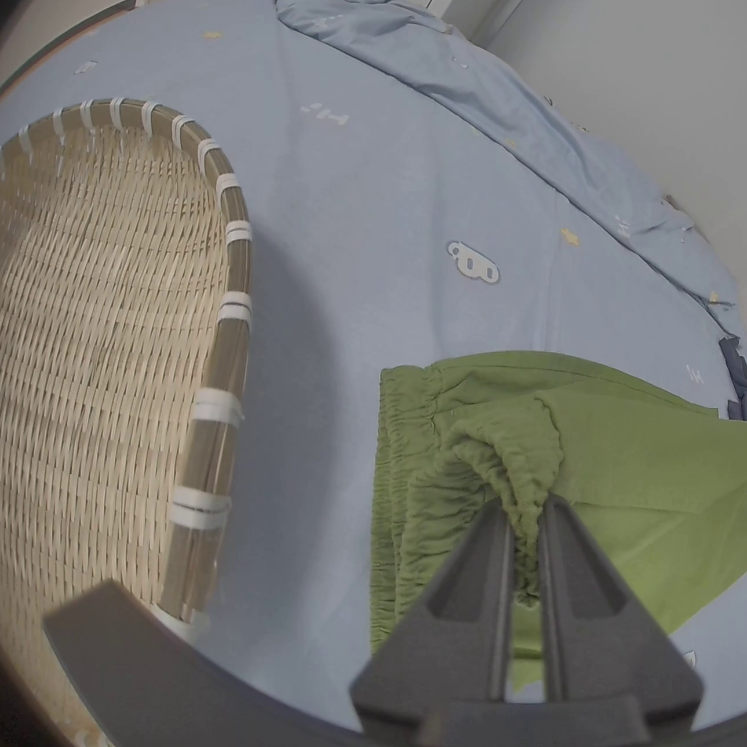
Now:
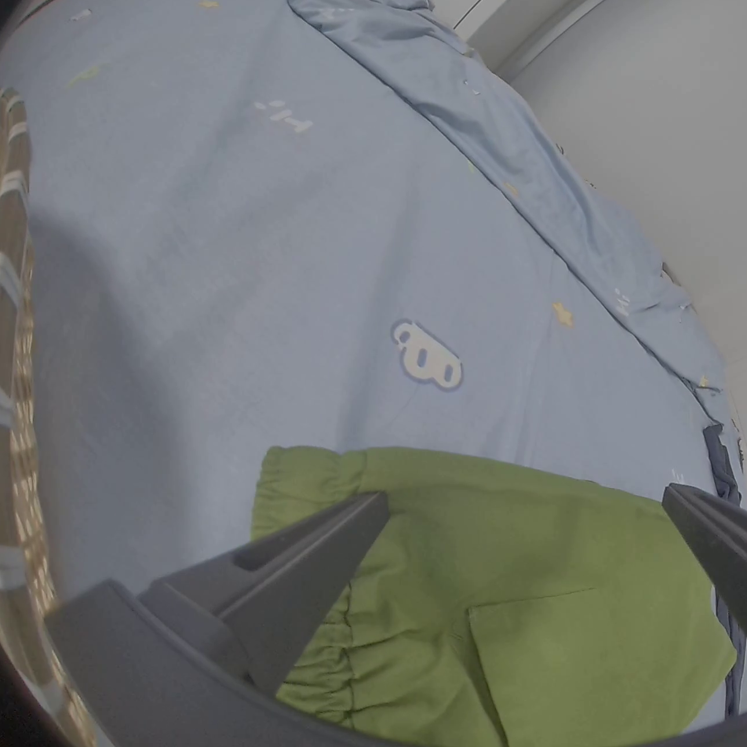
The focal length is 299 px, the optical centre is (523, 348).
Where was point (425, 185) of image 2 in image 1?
[444, 150]
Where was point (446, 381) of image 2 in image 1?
[489, 278]
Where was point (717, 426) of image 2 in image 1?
[733, 339]
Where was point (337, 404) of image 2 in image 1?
[421, 291]
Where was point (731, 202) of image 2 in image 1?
[727, 127]
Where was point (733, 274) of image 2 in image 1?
[740, 198]
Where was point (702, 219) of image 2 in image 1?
[701, 148]
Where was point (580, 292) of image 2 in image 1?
[584, 220]
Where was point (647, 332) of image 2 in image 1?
[650, 252]
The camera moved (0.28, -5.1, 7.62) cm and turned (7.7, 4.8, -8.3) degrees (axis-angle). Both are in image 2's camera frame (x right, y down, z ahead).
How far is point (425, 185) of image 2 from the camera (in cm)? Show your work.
Same point in image 1: (444, 150)
Lens distortion: too large to triangulate
Depth by eye ~ 24.8 cm
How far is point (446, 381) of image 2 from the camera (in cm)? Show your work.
Same point in image 1: (489, 278)
Lens distortion: small
With the camera's turn undone = (489, 278) rotated by (-7.7, -4.8, 8.3) degrees = (472, 313)
Disparity in y = 313 - 381 = -68 px
Pixels from centre = 313 - 348 = -35 px
Depth = (focal length * move down - pixels from centre * move ahead) / disparity = (299 * (-5.1) - (-35) * 7.62) / (-68) = (-1524.9 - (-266.7)) / (-68) = -1258.2 / (-68) = 18.5 cm
